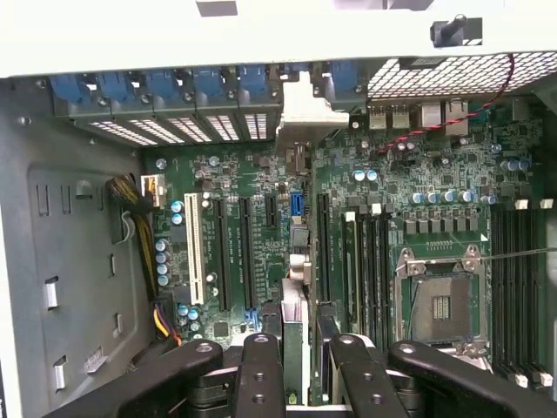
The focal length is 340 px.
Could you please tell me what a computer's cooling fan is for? Keeping parts from overheating.
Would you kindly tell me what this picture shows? It shows the inside of an open computer case with a green motherboard, seen from above a black robotic gripper.
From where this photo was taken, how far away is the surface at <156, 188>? 24.7 centimeters or so.
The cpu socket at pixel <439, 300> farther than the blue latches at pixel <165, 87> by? by 12.9 centimeters
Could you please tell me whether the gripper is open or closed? The gripper looks nearly closed, with its fingers close together.
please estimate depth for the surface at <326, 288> Approximately 27.6 centimeters.
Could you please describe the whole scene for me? The camera looks into an open metal computer case with a green circuit board inside. The board has long slots, a square processor socket on the right and many small components, while blue latches run along the top left. Black gripper parts reach in from the bottom, and a bundle of cables lies on the left.
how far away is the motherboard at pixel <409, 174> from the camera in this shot Its depth is about 27.6 centimeters.
